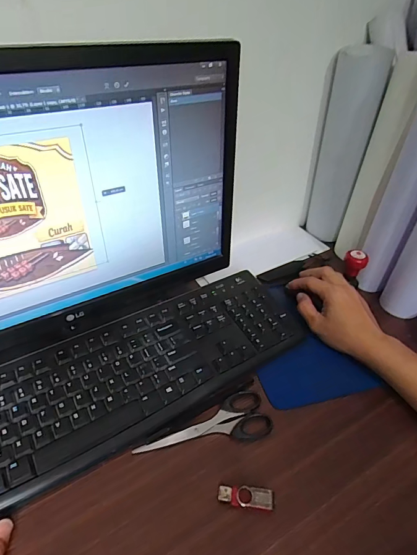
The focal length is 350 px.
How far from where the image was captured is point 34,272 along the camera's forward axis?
0.358 metres

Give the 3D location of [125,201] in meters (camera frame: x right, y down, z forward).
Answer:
(-0.087, -0.080, 0.370)

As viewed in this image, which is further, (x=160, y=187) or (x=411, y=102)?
(x=411, y=102)

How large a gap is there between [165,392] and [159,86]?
32.4cm

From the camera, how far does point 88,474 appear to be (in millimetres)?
355

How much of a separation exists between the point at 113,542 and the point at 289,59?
0.641 metres

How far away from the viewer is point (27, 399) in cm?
38.7

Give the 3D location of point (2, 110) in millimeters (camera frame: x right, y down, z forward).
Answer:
(-161, -131, 275)

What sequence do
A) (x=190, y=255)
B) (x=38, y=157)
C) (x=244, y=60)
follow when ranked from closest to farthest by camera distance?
(x=38, y=157) → (x=190, y=255) → (x=244, y=60)

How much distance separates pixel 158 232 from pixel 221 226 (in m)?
0.091

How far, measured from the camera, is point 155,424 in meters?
0.393

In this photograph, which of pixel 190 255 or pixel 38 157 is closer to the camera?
pixel 38 157

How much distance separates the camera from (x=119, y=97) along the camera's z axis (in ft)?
1.031

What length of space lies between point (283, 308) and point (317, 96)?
0.344 meters

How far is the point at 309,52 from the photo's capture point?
0.517 meters

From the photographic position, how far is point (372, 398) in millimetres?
445

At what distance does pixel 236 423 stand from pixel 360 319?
0.216 meters

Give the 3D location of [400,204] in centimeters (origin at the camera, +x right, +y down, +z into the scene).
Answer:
(27.3, -10.4, 50.0)

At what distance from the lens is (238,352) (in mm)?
459

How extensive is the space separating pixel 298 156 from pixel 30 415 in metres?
0.571

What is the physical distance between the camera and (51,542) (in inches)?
12.35

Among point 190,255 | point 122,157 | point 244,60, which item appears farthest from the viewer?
point 244,60

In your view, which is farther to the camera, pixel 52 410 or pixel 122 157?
pixel 52 410
